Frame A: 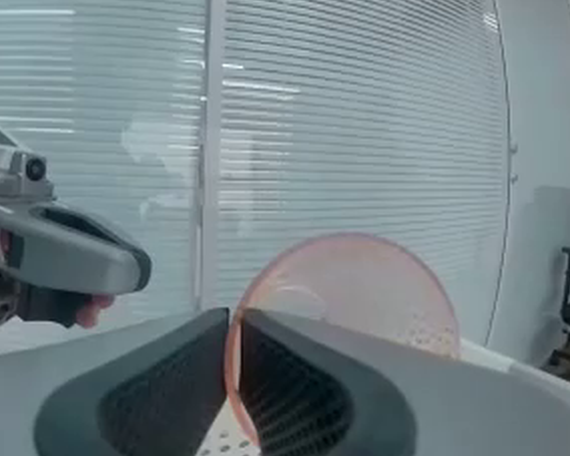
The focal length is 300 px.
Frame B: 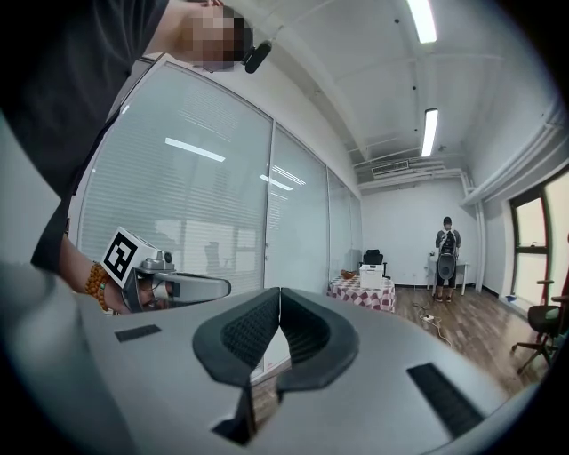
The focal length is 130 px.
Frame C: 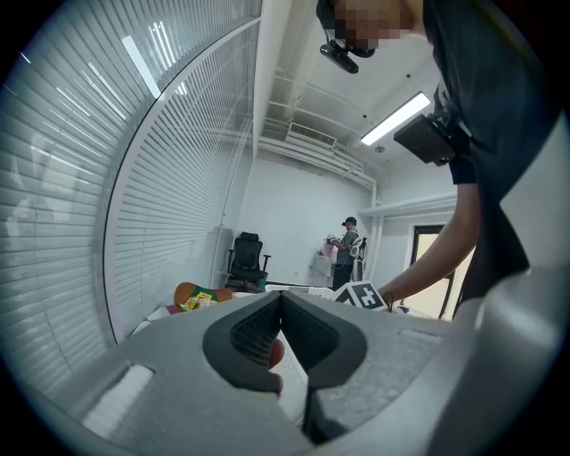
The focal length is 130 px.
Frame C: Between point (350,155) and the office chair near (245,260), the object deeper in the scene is point (350,155).
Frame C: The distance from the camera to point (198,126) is 48 centimeters.
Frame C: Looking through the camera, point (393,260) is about 242 centimeters away.
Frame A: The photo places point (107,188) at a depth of 54 centimeters.
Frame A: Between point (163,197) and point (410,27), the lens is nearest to point (163,197).
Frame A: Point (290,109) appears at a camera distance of 66 centimeters.
